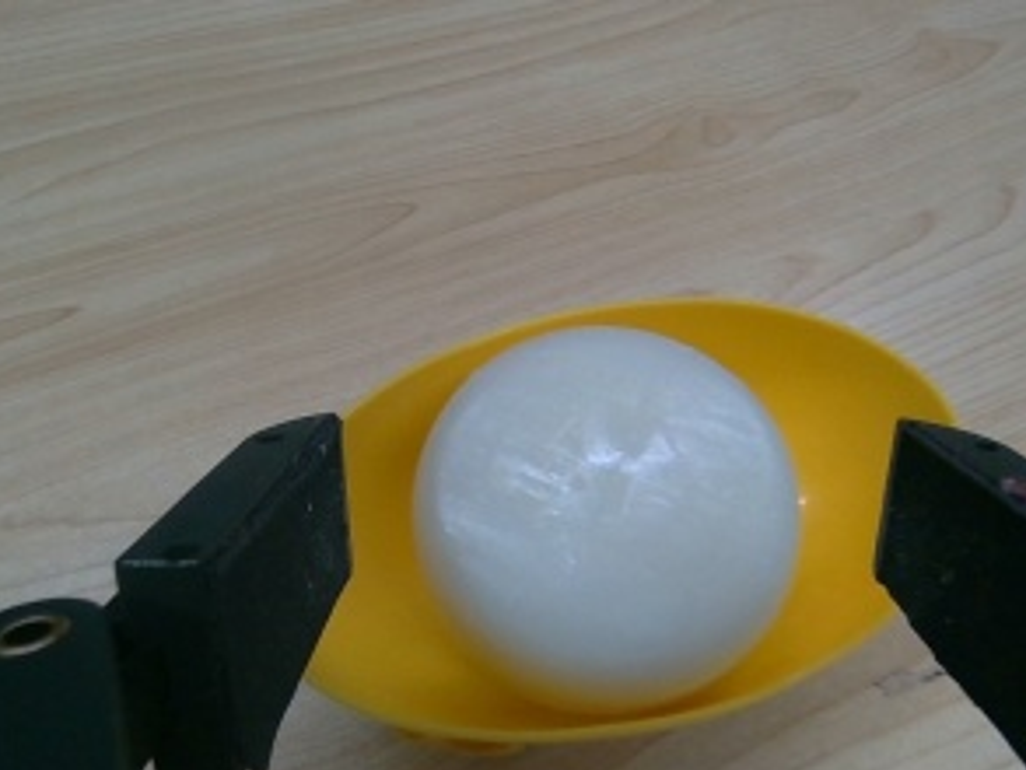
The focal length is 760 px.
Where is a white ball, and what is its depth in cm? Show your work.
Location: (607, 481)
Endpoints: (418, 519), (796, 519)
Size in pixels = 796 - 418 = 378 px
Real size ≈ 6.1 cm
Distance = focal length × real size / size in pixels = 760 × 6.1 / 378 = 12.3 cm
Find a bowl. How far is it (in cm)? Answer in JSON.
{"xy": [835, 386], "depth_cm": 15.4}
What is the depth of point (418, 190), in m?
0.236
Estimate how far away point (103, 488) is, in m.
0.184
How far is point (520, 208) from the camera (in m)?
0.234
